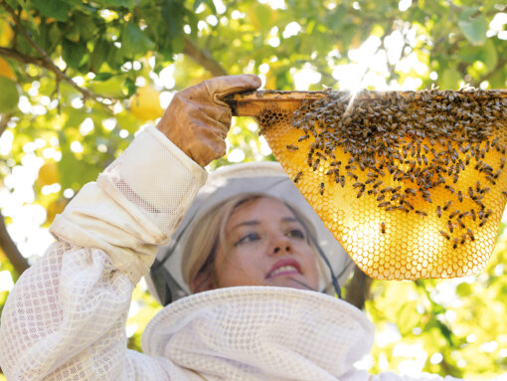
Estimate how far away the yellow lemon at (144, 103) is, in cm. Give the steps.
Opposite edges: (145, 85), (145, 121)
Real size ≈ 18.2 cm
Apparent size = 121 - 85 = 36 px
Focal length ≈ 630 px
Depth = focal length * real size / apparent size = 630 * 18.2 / 36 = 318.5 cm
